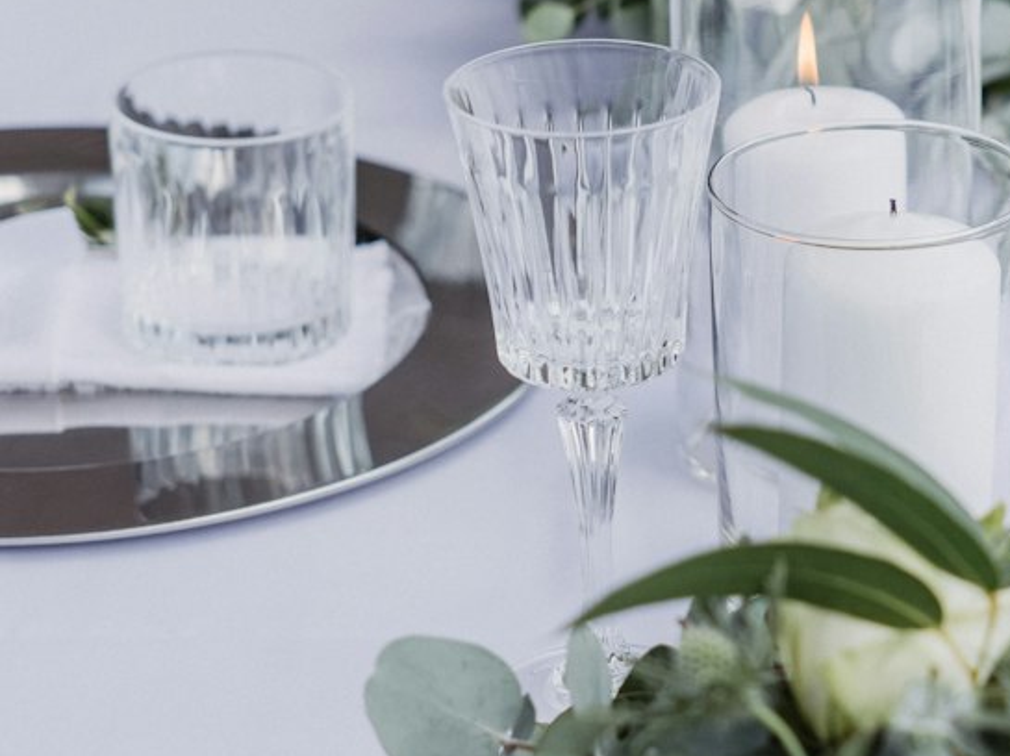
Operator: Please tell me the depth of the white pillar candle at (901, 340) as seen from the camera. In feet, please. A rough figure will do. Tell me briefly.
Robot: Looks like 4ft.
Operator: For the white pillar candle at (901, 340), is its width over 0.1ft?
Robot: Yes
